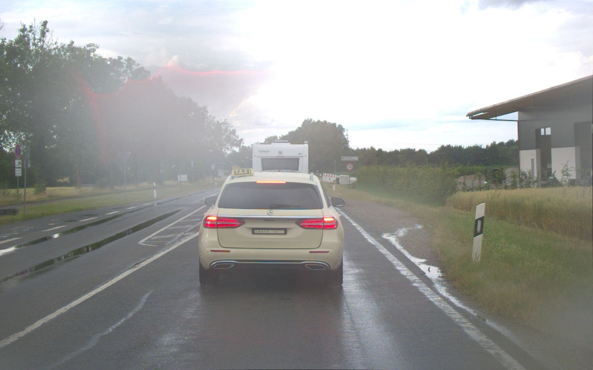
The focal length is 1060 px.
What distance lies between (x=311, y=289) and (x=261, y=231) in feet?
3.12

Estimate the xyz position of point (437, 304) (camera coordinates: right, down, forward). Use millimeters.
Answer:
(1596, 1368, 11847)

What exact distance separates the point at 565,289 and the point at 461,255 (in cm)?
456

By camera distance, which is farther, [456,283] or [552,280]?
[456,283]

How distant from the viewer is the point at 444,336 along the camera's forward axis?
9.51m

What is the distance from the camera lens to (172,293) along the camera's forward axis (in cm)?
1255

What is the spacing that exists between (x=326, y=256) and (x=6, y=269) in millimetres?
6626

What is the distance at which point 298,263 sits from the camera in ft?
40.6

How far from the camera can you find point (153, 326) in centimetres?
1023

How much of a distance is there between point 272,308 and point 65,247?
10.0 m

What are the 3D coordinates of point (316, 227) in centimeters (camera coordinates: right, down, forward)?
(26, 54, 1251)

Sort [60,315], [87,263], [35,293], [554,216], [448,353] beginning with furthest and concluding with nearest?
[554,216] > [87,263] > [35,293] > [60,315] > [448,353]

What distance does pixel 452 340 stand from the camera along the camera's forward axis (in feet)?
30.0

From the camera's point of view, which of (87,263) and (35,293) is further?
(87,263)

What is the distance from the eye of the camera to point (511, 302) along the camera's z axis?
1105cm

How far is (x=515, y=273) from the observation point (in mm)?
13001

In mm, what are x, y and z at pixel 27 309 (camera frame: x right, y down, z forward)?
(-2879, 1376, 11418)

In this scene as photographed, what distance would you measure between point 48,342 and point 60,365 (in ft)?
3.30

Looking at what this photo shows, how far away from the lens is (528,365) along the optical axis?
8.09 meters

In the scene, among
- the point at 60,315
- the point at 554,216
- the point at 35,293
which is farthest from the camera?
the point at 554,216

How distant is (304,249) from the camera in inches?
492

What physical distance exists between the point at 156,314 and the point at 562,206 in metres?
18.8

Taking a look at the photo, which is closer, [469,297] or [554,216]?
[469,297]
